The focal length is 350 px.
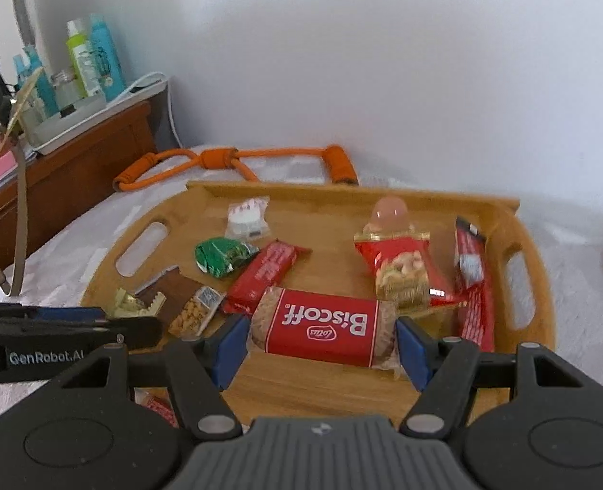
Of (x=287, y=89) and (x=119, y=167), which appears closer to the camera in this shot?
(x=287, y=89)

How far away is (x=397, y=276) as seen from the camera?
0.230m

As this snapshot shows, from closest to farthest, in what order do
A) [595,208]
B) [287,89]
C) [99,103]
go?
[595,208]
[287,89]
[99,103]

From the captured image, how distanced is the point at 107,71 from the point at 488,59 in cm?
74.0

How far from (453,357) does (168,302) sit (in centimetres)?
23.2

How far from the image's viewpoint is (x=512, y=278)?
0.245 meters

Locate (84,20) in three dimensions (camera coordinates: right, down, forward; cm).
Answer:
(-48.9, -48.7, 56.7)

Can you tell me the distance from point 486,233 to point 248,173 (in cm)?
29.8

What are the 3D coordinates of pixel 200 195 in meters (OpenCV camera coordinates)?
(-0.117, -0.057, 0.403)

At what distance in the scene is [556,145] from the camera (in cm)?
29.3

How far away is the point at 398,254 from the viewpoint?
0.805 ft

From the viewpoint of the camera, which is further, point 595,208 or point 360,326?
point 595,208

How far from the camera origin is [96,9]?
0.650 metres

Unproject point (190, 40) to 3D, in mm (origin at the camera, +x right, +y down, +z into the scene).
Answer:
(-201, -357, 536)

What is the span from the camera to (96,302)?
0.270 m

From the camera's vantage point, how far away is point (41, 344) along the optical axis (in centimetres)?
11.0

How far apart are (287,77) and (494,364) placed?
0.476 m

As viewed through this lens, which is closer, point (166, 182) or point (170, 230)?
point (170, 230)

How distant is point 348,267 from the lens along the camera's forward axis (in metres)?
0.292

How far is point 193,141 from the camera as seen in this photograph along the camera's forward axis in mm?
712

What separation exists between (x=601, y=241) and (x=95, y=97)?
0.836 meters

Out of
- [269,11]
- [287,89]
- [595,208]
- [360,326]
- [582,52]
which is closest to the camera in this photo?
[360,326]

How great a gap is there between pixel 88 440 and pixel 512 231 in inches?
12.12
